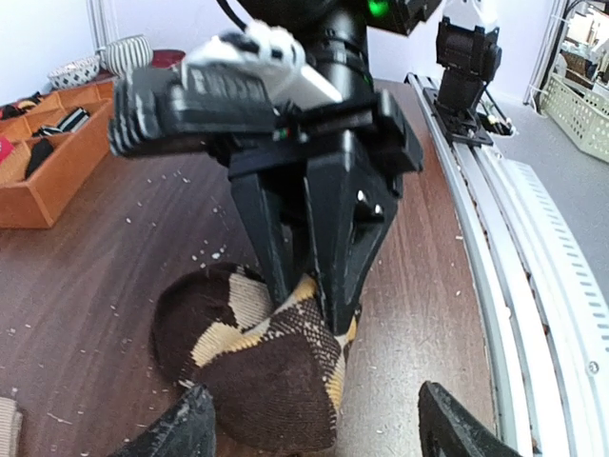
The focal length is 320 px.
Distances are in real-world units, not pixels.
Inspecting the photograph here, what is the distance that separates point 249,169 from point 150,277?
10.8cm

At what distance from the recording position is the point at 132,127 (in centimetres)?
7.2

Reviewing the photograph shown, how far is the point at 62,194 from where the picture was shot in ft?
0.772

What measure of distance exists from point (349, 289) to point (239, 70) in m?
0.104

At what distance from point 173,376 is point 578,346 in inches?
10.39

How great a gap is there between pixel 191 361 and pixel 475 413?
154 millimetres

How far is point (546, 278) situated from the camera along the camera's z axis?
21.1 centimetres

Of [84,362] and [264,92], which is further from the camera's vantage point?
[84,362]

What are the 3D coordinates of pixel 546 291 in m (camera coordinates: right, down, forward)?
(0.183, 0.043, 0.203)

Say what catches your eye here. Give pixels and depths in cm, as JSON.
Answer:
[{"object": "metal rail", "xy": [533, 286], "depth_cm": 20.9}, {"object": "socks", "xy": [249, 354], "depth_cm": 11.5}]

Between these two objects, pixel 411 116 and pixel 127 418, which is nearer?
pixel 127 418

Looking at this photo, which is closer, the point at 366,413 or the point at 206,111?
the point at 206,111

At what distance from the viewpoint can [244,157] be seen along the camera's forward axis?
157 millimetres

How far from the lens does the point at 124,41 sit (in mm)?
475

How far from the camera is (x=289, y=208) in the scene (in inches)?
6.53

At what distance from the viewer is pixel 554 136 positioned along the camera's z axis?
44.1cm

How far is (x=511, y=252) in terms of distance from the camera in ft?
0.762

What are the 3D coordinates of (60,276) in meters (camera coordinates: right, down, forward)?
(-0.190, 0.029, 0.188)
